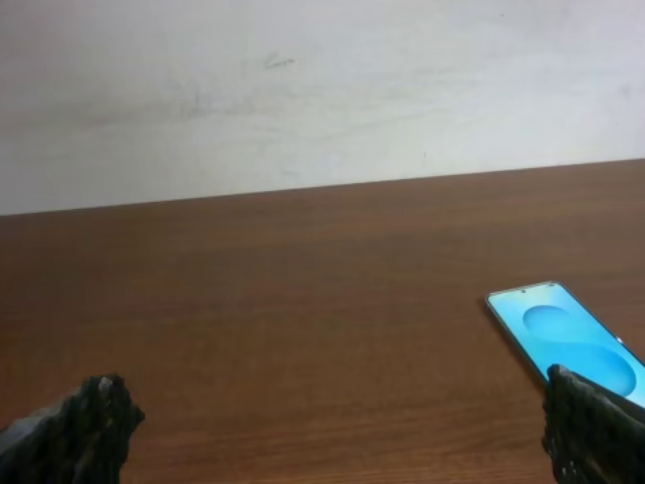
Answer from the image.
### Should the end effector go left or right so it's aligned with the phone at 563,336?
Right

### fingertips to the phone at 563,336, forward component along the gripper's pointing direction only?
19.4 centimeters

